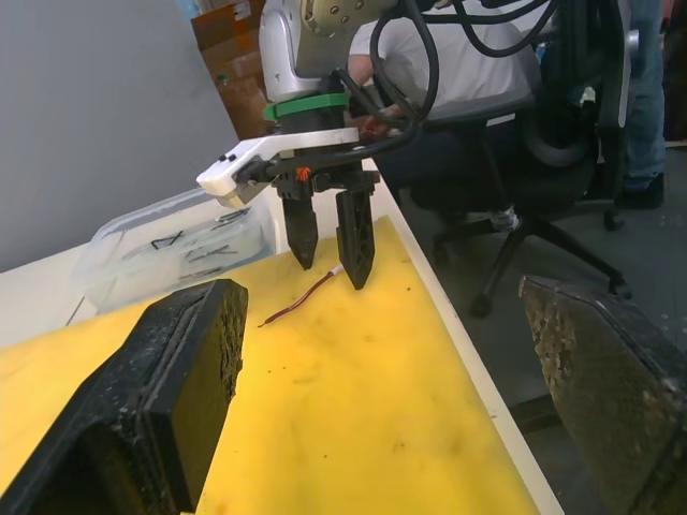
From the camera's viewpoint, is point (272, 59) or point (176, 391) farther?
point (272, 59)

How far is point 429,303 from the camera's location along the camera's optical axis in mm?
300

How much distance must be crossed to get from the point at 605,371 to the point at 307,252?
1.022 feet

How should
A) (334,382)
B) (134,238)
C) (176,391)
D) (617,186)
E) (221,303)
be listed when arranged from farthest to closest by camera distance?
1. (617,186)
2. (134,238)
3. (334,382)
4. (221,303)
5. (176,391)

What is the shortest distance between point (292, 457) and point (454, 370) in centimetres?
10.4

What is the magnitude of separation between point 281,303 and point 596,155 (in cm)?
98.7

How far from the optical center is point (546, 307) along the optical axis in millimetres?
89

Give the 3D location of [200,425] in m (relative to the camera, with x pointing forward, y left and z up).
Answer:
(0.067, 0.023, -0.027)

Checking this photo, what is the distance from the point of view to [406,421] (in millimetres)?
230

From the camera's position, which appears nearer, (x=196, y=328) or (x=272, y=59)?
(x=196, y=328)

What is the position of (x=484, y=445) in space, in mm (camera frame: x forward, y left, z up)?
(207, -69, -95)

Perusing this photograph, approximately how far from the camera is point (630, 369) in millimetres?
64

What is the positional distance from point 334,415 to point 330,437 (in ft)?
0.045

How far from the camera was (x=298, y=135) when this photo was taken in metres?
0.286

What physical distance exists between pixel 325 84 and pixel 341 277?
0.150m

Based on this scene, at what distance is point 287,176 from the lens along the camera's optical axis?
30.3cm

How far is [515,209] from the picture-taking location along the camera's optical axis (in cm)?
109.1

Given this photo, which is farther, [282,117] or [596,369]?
[282,117]

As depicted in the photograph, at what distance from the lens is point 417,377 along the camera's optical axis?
0.252m

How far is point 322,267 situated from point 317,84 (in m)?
0.151

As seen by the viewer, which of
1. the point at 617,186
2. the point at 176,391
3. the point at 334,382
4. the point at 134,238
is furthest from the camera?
the point at 617,186

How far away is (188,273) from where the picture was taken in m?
0.436

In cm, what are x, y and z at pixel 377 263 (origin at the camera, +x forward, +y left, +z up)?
(35.4, -2.8, -0.7)
